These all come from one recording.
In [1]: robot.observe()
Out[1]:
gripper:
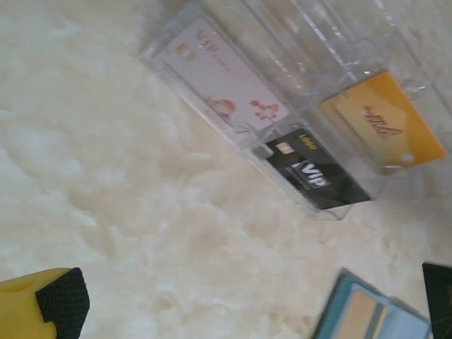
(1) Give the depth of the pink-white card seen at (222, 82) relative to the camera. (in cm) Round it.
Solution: 25 centimeters
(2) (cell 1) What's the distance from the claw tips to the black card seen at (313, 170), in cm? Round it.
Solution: 20 centimeters
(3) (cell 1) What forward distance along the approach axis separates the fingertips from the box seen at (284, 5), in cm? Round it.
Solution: 27 centimeters
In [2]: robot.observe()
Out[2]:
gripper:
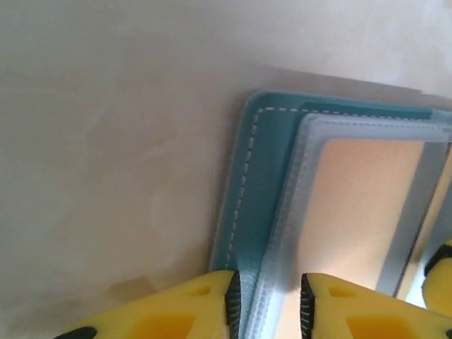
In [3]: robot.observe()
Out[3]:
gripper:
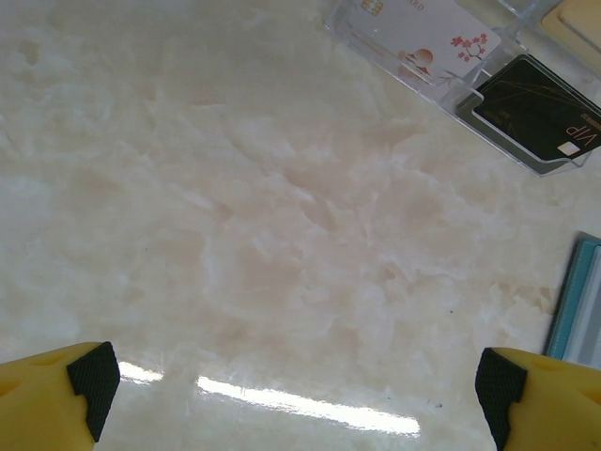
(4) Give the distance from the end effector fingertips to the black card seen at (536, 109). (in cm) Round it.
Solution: 24 centimeters
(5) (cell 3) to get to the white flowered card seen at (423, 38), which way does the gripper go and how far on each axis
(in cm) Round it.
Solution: Right 8 centimeters / up 8 centimeters / forward 19 centimeters
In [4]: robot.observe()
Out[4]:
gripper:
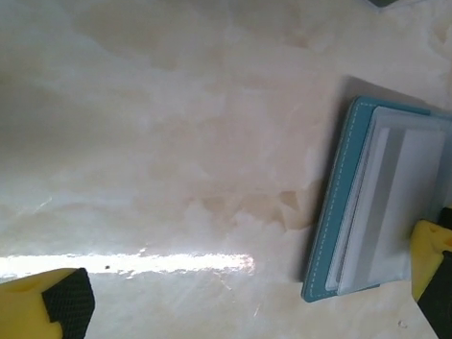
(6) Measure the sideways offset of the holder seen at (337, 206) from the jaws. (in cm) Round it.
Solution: Right 3 centimeters
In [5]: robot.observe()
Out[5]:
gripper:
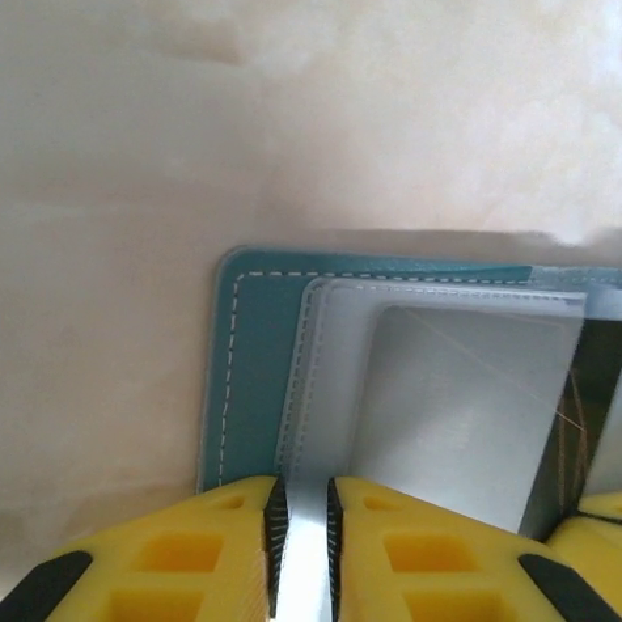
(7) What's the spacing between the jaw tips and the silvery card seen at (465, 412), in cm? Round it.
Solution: 4 centimeters
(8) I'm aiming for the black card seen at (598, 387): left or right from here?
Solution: Right
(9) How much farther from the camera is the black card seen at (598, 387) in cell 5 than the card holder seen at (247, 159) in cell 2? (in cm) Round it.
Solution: 3 centimeters
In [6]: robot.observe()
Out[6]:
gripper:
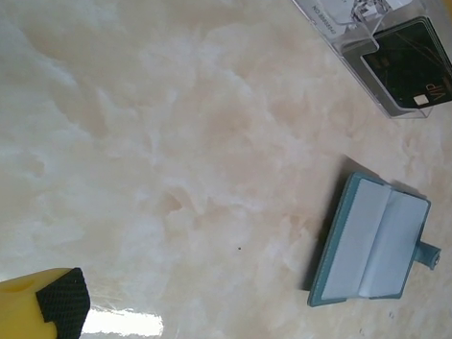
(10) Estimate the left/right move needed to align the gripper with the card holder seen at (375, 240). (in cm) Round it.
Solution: Right 9 centimeters
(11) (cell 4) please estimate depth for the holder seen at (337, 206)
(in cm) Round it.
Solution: 18 centimeters
